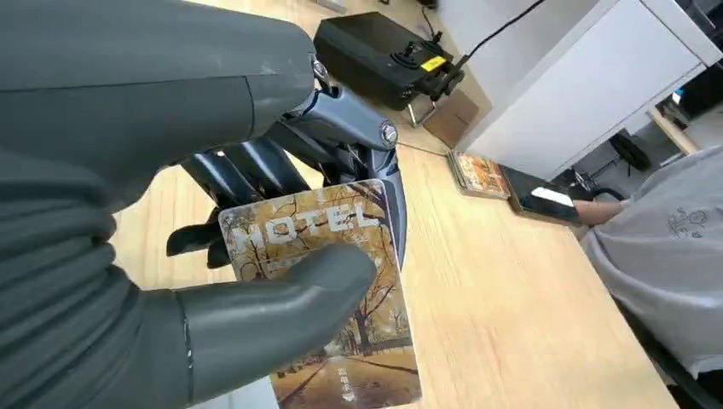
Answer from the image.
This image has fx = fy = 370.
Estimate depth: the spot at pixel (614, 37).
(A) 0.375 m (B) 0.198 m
A
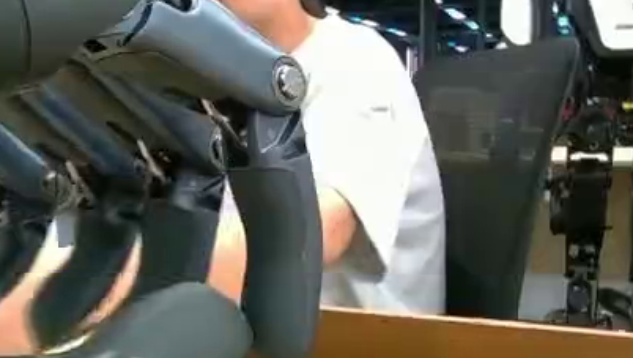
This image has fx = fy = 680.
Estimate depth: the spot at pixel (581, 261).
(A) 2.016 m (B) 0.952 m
A
